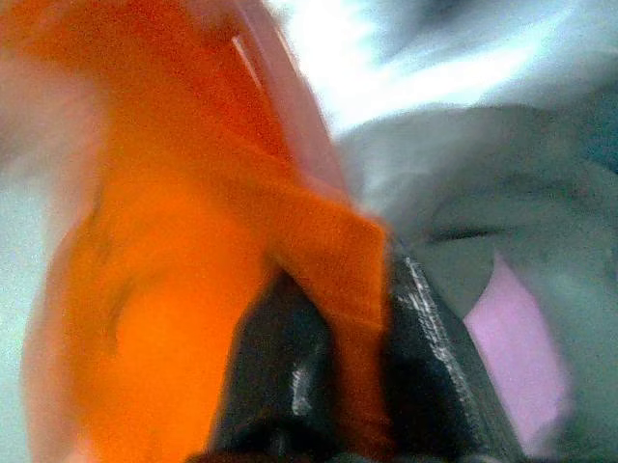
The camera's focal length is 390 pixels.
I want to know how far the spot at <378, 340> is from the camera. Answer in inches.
2.3
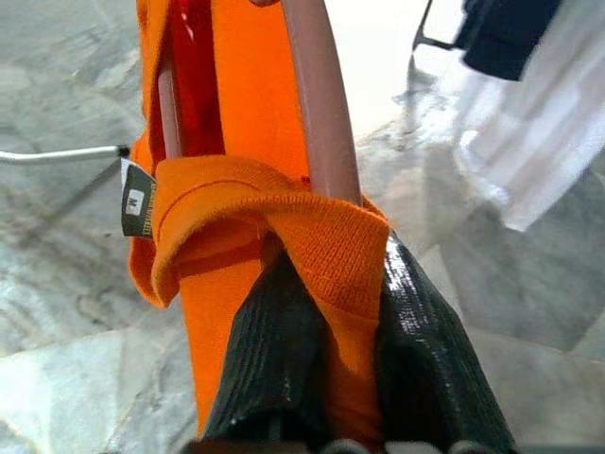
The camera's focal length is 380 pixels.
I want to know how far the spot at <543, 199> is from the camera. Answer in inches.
28.2
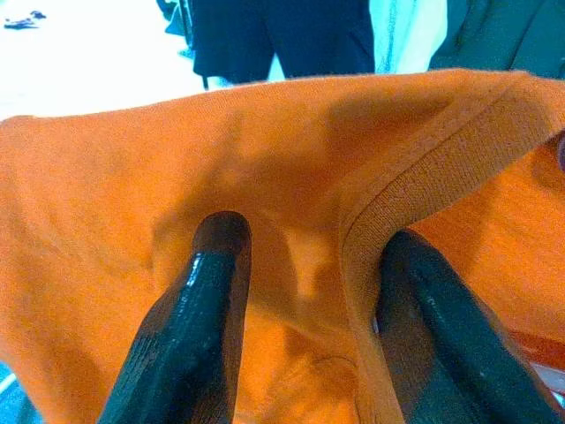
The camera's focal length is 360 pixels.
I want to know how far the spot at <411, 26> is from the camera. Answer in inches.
27.5
